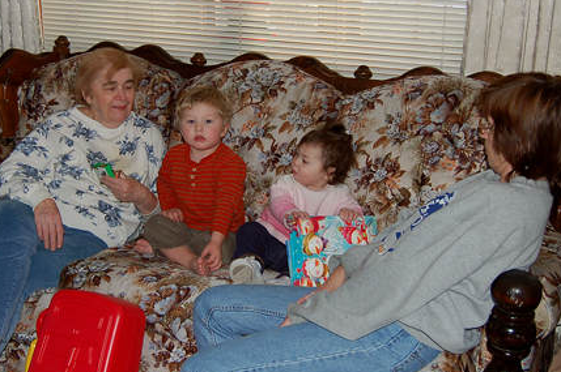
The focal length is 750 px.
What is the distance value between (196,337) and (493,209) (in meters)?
0.82

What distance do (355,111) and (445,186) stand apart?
401mm

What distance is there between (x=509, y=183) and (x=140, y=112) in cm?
155

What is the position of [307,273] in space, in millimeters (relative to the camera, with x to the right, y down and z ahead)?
(76, 249, 2159)

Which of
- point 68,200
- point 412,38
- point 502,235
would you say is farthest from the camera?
point 412,38

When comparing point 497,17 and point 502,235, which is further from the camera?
point 497,17

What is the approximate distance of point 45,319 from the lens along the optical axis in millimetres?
1989

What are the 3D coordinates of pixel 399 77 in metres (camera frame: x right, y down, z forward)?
(0.41, -0.38, 2.63)

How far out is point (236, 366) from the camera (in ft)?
5.59

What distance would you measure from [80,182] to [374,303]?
1232 millimetres

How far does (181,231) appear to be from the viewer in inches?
94.3

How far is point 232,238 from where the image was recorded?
2.41 metres

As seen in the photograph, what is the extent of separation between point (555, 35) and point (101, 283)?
171 centimetres

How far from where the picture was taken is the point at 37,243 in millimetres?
2302

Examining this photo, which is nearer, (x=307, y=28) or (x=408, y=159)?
(x=408, y=159)

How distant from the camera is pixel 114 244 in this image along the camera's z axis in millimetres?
2478

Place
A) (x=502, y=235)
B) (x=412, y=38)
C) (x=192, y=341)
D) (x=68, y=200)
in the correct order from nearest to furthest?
(x=502, y=235), (x=192, y=341), (x=68, y=200), (x=412, y=38)

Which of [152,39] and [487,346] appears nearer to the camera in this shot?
[487,346]

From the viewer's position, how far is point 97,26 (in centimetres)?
340

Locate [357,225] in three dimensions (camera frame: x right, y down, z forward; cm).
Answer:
(23, 12, 228)

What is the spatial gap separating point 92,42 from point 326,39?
1.15 metres

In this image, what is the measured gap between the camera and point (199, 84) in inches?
108

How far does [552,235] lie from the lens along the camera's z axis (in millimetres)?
2275
